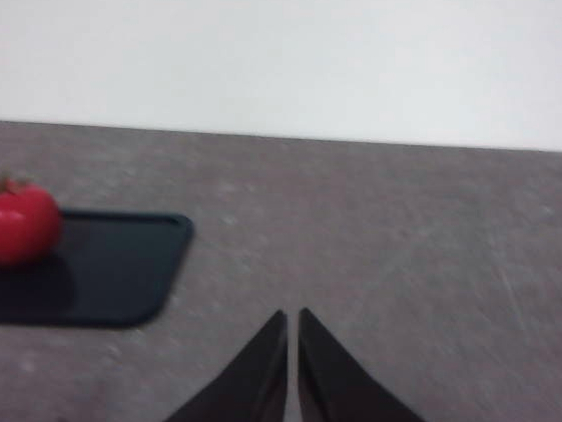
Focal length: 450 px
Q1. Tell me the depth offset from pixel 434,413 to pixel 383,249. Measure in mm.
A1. 168

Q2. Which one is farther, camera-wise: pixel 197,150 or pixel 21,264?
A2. pixel 197,150

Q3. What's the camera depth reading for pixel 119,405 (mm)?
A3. 282

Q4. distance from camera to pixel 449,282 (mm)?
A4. 412

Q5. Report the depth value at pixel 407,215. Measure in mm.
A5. 525

